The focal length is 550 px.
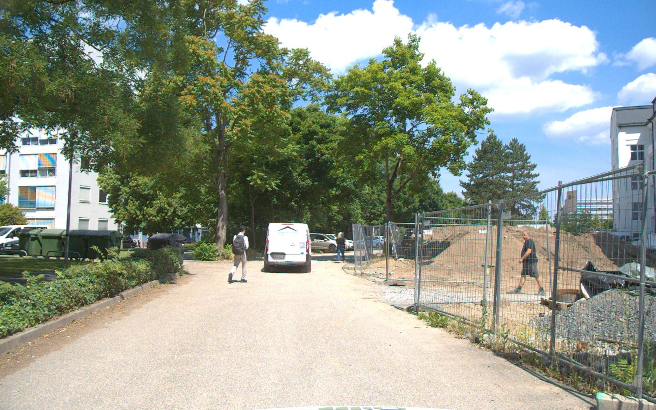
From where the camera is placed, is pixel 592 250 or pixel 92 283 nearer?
pixel 92 283

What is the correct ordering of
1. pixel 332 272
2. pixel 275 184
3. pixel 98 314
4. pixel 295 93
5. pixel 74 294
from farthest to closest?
pixel 275 184
pixel 295 93
pixel 332 272
pixel 98 314
pixel 74 294

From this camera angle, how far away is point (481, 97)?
29.4 meters

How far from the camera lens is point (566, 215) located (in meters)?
6.20

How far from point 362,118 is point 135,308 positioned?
76.6 ft

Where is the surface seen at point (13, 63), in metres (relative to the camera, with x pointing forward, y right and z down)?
(8.85, -5.14, -2.12)

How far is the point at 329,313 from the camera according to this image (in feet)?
36.3

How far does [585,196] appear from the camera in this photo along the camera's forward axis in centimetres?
581

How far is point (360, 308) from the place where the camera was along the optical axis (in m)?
12.2

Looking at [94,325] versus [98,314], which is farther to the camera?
[98,314]

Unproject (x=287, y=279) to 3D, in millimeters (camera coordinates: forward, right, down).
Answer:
(19214, -1598, 2603)

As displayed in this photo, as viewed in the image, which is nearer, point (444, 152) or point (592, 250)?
point (444, 152)

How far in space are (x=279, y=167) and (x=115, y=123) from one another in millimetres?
22015

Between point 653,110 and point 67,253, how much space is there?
2982 inches

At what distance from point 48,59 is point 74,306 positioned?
159 inches

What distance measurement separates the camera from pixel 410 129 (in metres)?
31.0

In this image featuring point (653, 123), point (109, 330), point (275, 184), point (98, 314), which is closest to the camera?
point (109, 330)

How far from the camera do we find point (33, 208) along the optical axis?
55.1 m

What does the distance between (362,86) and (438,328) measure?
22.0 m

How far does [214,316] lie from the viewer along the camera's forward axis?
9960mm

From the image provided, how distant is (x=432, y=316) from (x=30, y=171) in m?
56.0

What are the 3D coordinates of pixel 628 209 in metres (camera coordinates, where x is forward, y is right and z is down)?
(5.00, 2.68, 0.07)

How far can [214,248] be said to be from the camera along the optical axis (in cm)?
2840
